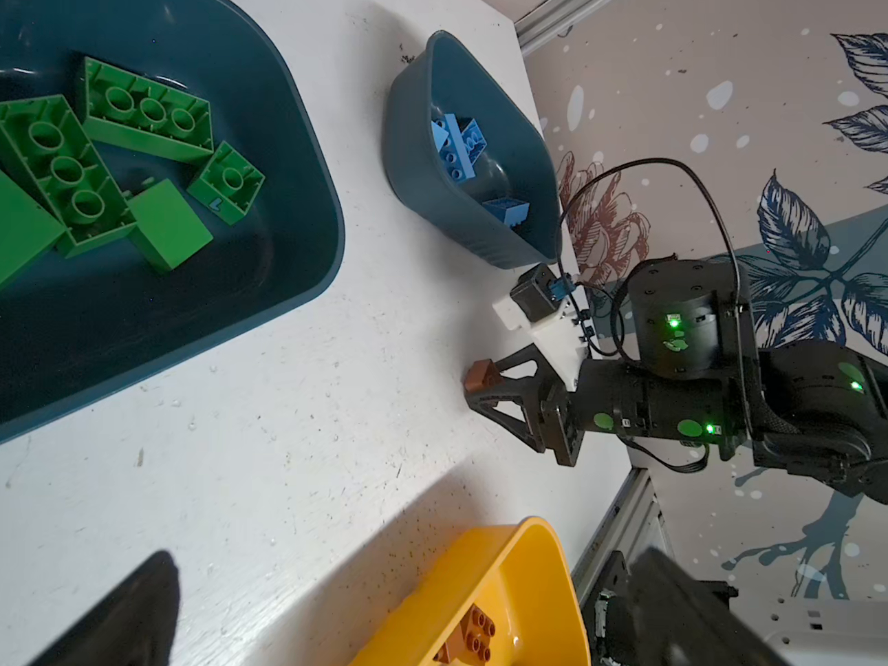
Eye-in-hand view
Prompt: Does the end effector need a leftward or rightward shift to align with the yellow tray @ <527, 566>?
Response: Right, no doubt.

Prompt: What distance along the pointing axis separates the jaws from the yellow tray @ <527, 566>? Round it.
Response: About 8 inches along the axis.

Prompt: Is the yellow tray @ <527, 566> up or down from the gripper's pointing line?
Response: Go down.

